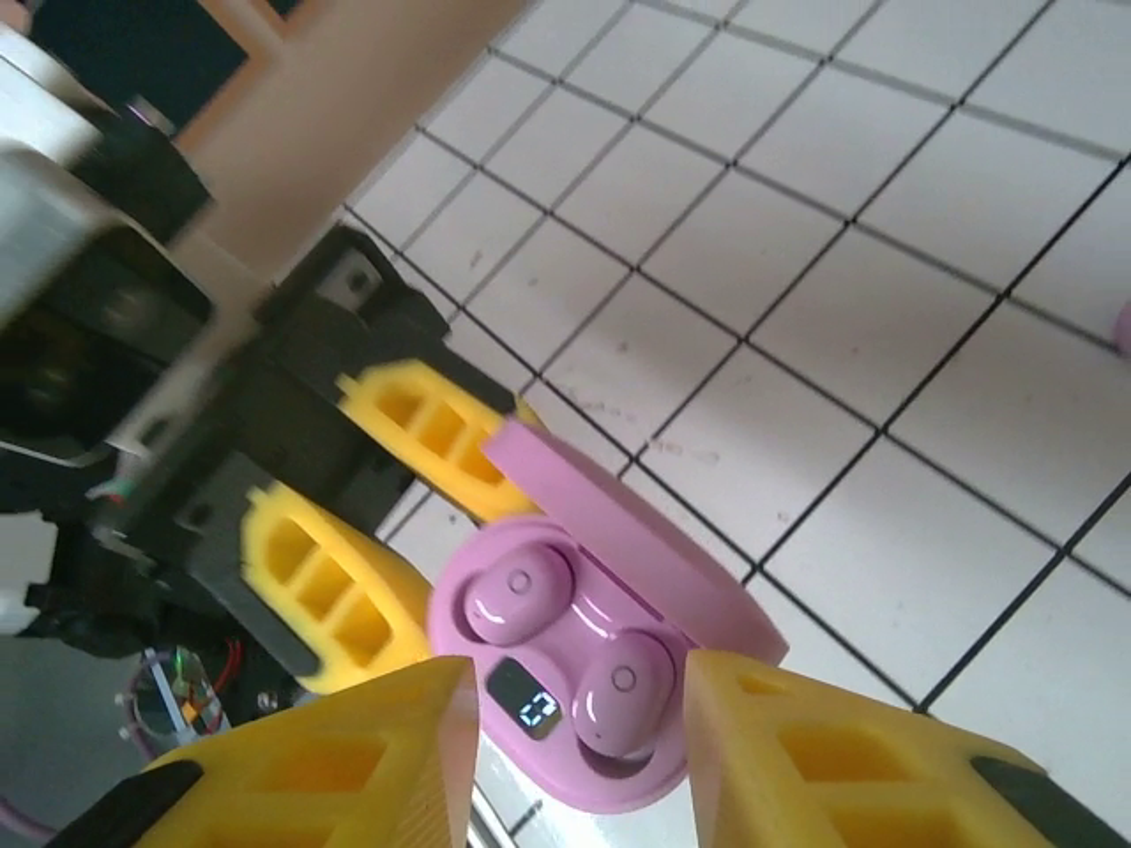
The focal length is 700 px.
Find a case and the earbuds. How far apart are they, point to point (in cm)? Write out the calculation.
Case: pixel (532, 769), depth ≈ 12.3 cm
Earbuds: pixel (515, 603), depth ≈ 12.5 cm
Gap in the image plane ≈ 2.9 cm
Depth gap = 12.5 − 12.3 = 0.2 cm
Straight-line distance = √(gap in the image plane² + depth gap²) = √(2.9² + 0.2²) = 2.9 cm
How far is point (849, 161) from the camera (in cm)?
44.9
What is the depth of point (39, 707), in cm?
56.6
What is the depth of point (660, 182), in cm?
50.8
